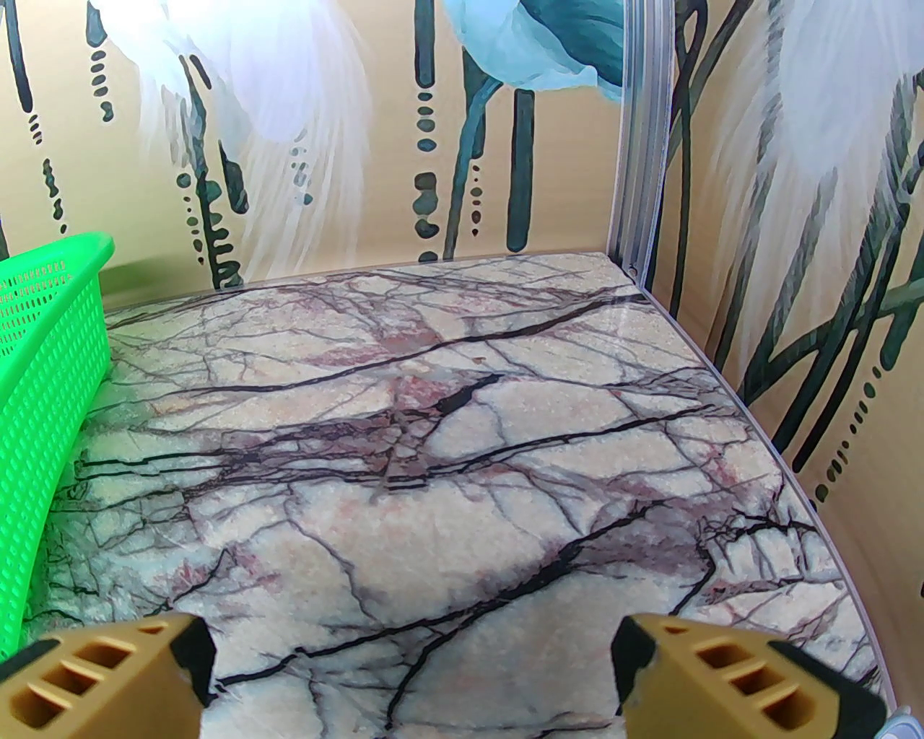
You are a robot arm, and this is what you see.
- Check the distance from my fingertips to the aluminium post near 639,144.
[A] 45 centimetres
[B] 14 centimetres
[C] 25 centimetres
- [A]
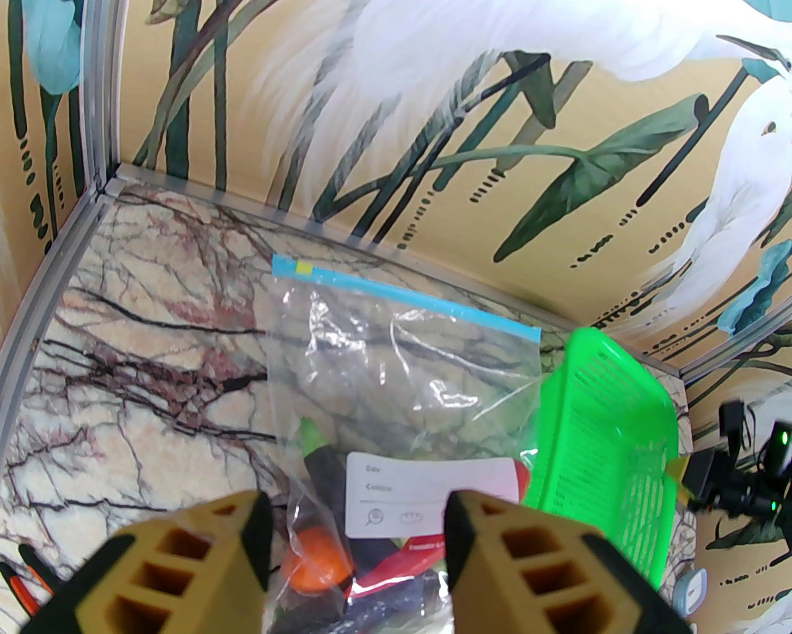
- Check the distance from my fingertips to the zip-top bag near 402,360.
[A] 35 centimetres
[B] 11 centimetres
[C] 20 centimetres
[D] 61 centimetres
- [A]
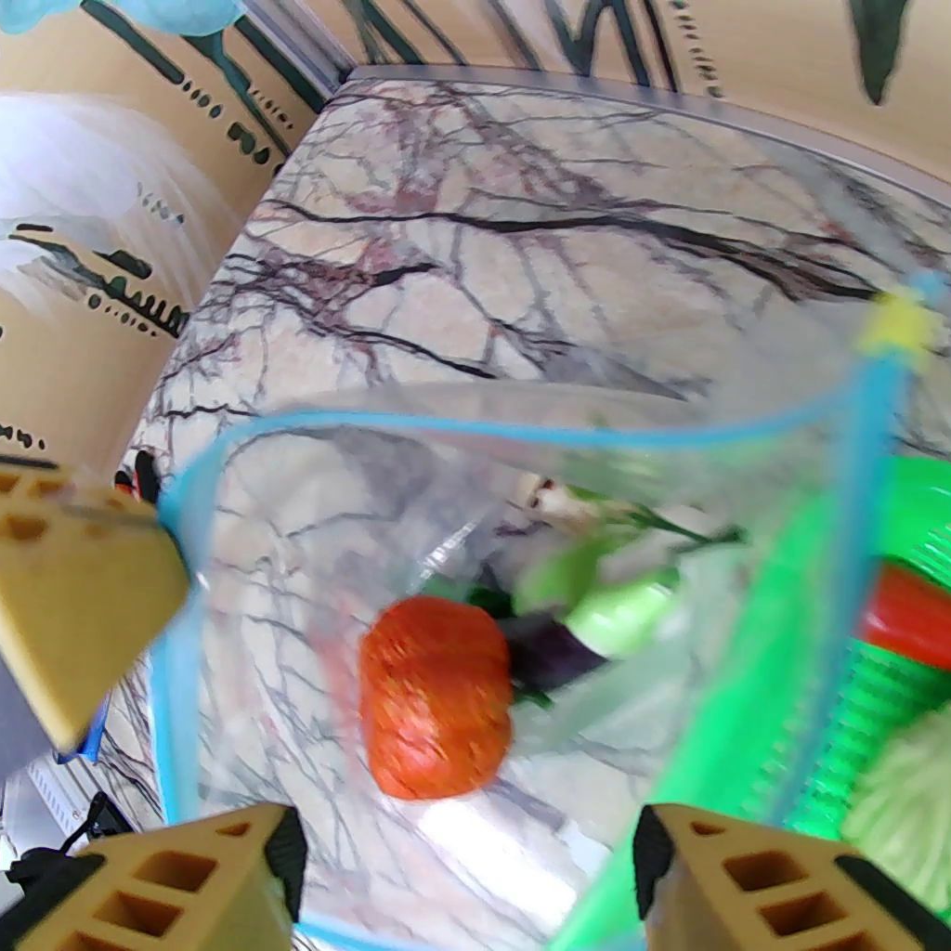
- Check the distance from my fingertips to the white-green napa cabbage near 944,799.
[A] 39 centimetres
[B] 21 centimetres
- [B]
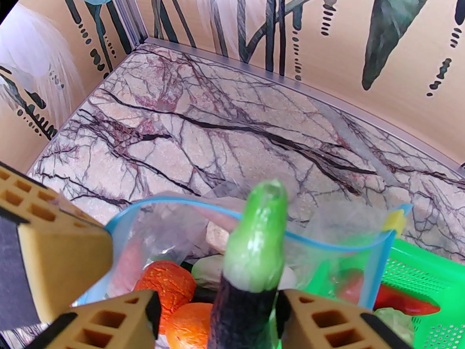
- Check the distance from my fingertips to the red chili near 402,304.
[A] 16 centimetres
[B] 29 centimetres
[C] 51 centimetres
- [B]
